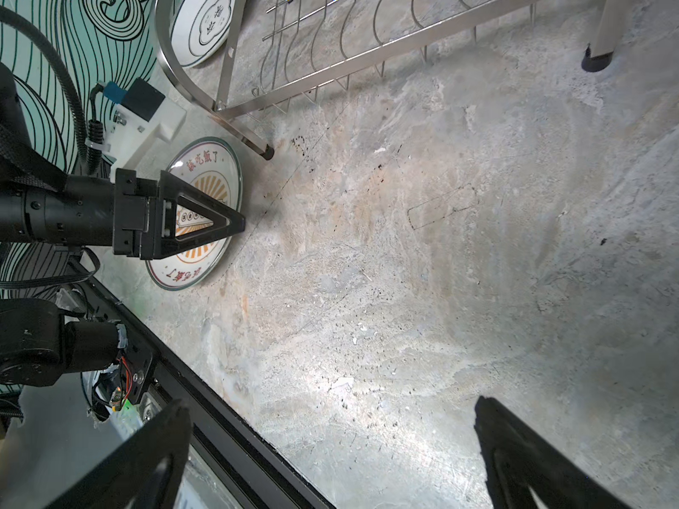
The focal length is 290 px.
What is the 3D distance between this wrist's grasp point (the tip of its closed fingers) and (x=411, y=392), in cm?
14.9

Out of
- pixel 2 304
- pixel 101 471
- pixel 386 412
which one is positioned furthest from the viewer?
pixel 2 304

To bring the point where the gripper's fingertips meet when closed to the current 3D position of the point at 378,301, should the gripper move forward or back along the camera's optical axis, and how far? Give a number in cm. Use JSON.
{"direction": "forward", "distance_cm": 15.4}

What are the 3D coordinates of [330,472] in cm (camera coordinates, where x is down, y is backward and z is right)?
(16.9, -23.9, -0.7)

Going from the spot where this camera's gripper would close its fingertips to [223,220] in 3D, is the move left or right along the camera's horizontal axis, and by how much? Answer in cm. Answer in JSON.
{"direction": "left", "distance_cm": 10.6}

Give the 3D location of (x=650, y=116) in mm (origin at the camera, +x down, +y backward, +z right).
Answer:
(-83, -187, 199)

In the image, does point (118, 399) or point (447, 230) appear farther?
point (118, 399)

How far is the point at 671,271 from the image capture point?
17.0cm

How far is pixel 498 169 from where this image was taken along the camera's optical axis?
0.737 feet

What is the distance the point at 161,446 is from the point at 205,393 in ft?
0.929

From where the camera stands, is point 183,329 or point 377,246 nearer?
point 377,246

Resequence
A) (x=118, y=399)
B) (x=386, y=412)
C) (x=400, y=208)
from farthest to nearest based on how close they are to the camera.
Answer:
(x=118, y=399), (x=400, y=208), (x=386, y=412)

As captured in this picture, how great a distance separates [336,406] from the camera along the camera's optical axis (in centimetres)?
24.8

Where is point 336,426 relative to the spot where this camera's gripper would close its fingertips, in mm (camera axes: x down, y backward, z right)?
(87, -150, 1)

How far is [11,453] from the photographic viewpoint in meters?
0.530

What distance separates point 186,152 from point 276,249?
0.225 metres

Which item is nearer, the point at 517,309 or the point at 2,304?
the point at 517,309

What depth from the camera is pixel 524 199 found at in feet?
0.695

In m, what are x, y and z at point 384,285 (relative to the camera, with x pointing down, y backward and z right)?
(0.025, -0.250, 0.039)

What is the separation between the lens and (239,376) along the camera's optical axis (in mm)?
306

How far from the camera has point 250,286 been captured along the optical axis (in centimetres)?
32.5

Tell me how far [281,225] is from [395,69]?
0.630ft

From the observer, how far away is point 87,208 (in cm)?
22.4

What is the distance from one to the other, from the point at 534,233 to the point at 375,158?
14.6 cm

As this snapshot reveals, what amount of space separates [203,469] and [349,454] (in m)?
0.177

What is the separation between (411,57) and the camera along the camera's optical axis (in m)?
0.284

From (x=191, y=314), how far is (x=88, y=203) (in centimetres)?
18.0
